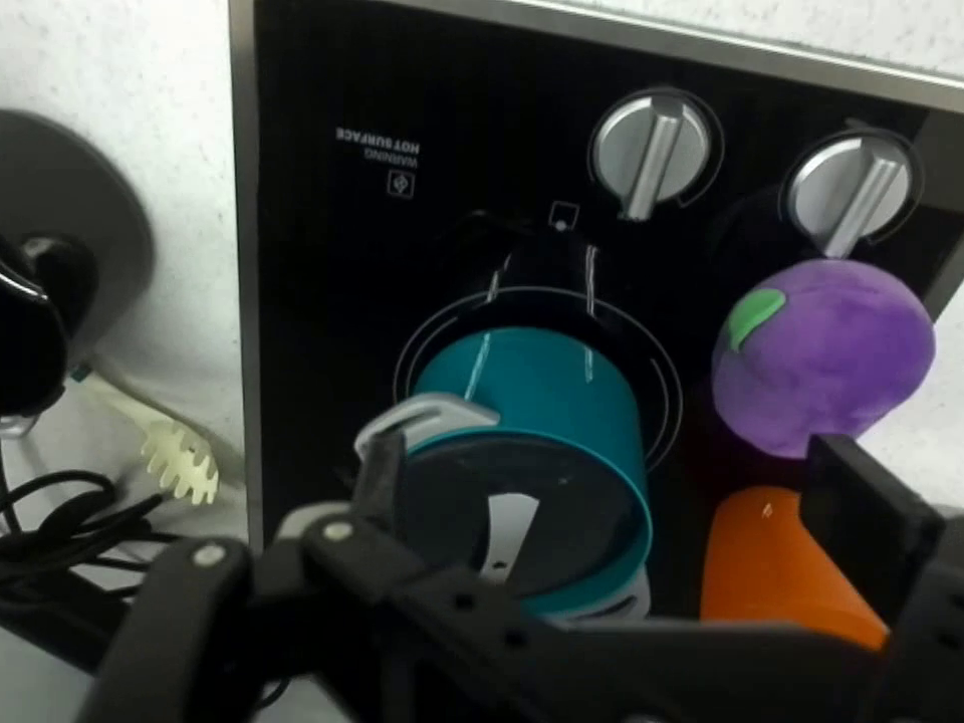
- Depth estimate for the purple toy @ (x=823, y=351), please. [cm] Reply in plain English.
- The distance from the camera to the purple toy @ (x=823, y=351) is 25.6 centimeters.
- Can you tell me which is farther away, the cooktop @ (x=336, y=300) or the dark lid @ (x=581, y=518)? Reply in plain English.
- Depth comparison of the cooktop @ (x=336, y=300) and the dark lid @ (x=581, y=518): the farther is the cooktop.
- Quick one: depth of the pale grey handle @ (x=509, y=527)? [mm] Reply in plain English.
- The camera is separated from the pale grey handle @ (x=509, y=527) by 282 millimeters.
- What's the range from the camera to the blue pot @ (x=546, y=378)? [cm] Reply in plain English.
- Relative to the camera, the blue pot @ (x=546, y=378) sits at a depth of 29.6 centimeters.
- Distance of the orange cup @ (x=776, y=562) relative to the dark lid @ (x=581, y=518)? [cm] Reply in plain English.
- The Euclidean distance from the dark lid @ (x=581, y=518) to the orange cup @ (x=776, y=562) measures 10.9 centimeters.
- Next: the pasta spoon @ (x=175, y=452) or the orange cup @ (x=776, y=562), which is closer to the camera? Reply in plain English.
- Comparing the pasta spoon @ (x=175, y=452) and the orange cup @ (x=776, y=562), the smaller distance from the camera belongs to the orange cup.
